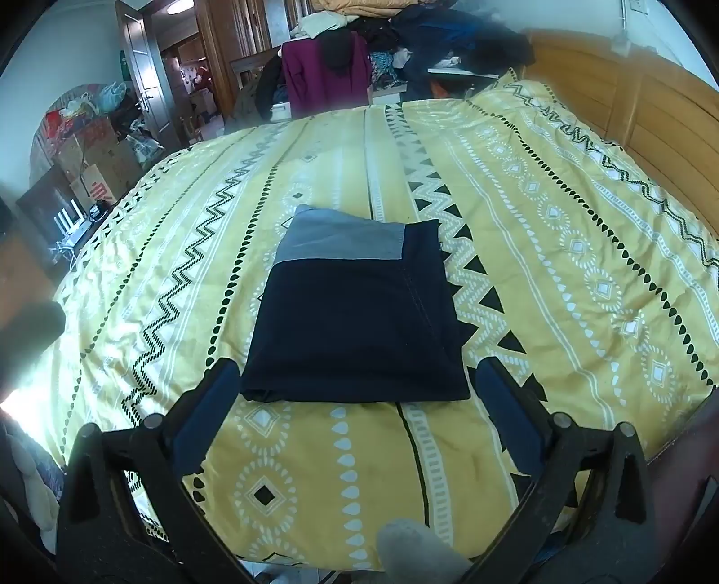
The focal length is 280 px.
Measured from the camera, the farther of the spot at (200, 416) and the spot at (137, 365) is the spot at (137, 365).
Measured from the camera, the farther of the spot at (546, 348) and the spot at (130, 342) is the spot at (130, 342).
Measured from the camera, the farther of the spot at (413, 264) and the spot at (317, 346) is the spot at (413, 264).
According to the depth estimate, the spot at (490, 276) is 37.5cm from the camera.
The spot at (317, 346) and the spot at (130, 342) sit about 35.3cm from each other.
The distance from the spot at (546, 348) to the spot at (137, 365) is 59.6cm.
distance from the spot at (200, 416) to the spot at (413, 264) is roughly 36.7cm
